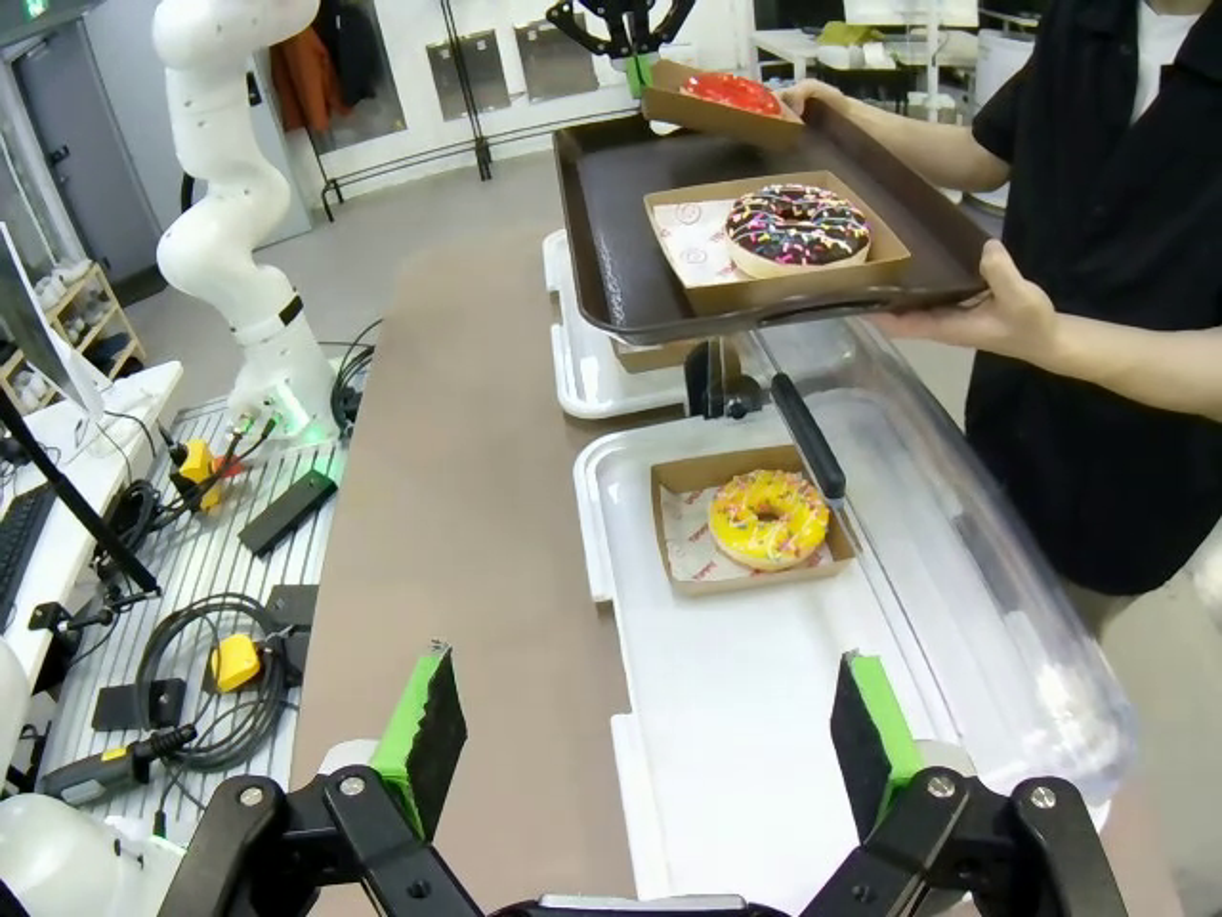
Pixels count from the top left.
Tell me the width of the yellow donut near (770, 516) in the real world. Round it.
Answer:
Roughly 4 inches
